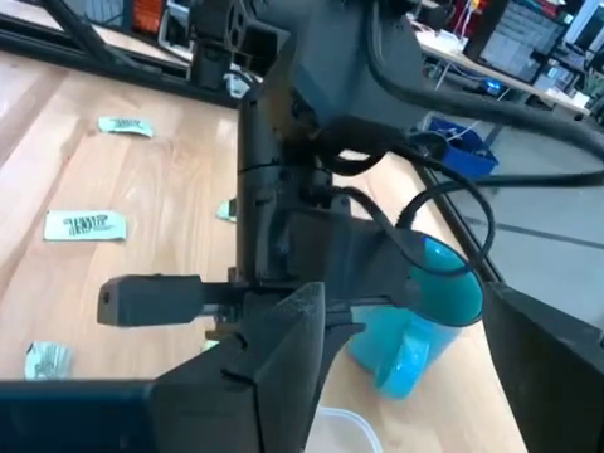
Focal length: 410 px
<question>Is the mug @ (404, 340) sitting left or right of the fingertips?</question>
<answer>right</answer>
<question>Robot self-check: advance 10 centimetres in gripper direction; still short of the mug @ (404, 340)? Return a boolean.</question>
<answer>true</answer>
